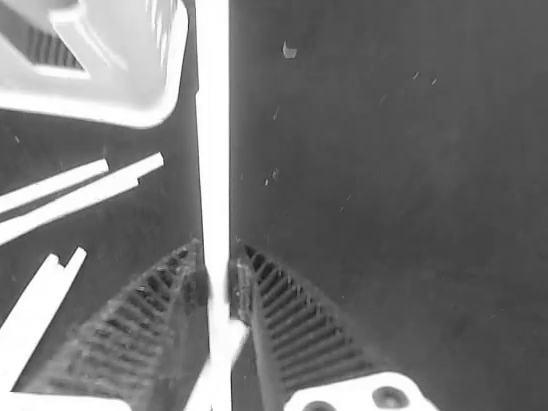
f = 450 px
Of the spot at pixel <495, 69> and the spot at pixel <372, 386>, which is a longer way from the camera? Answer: The spot at pixel <495, 69>.
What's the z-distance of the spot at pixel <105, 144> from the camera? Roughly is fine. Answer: 0.22 metres.
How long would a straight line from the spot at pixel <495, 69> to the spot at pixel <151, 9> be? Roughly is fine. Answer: 0.19 metres.
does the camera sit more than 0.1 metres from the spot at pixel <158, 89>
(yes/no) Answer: Yes.
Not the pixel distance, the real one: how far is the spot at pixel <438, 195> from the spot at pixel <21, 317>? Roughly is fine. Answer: 0.22 metres.
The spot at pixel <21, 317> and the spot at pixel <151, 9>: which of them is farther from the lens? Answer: The spot at pixel <21, 317>.
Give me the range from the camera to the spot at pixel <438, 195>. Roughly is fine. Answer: 0.24 metres.
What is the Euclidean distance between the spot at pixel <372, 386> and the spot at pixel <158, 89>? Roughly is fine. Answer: 0.18 metres.
